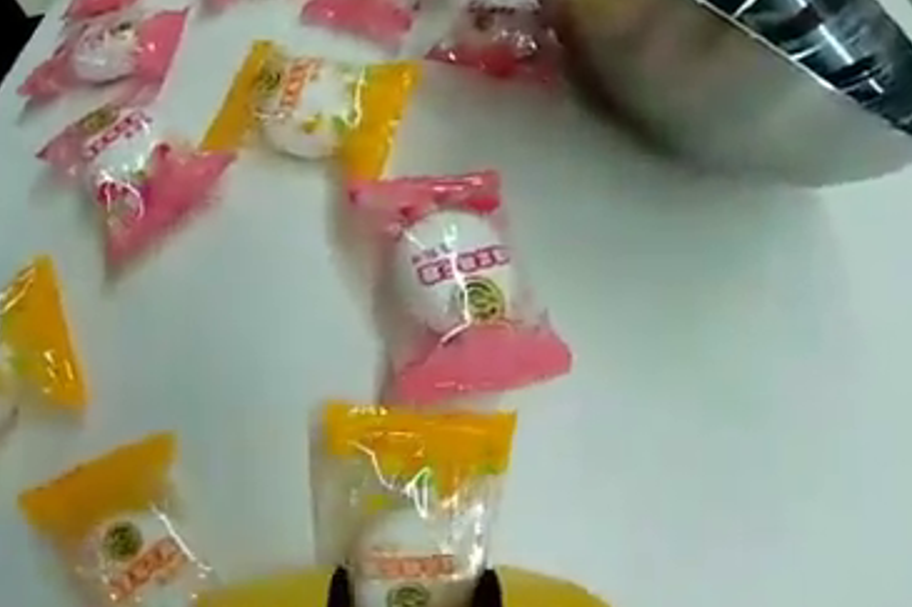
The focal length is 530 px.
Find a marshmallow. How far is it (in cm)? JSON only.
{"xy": [456, 278], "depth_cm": 13.8}
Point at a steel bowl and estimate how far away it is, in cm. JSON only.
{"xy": [710, 28], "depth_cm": 9.9}
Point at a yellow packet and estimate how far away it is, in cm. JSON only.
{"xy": [318, 108], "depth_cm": 16.0}
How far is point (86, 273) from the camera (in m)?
0.15
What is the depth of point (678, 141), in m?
0.16
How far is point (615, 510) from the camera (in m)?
0.13
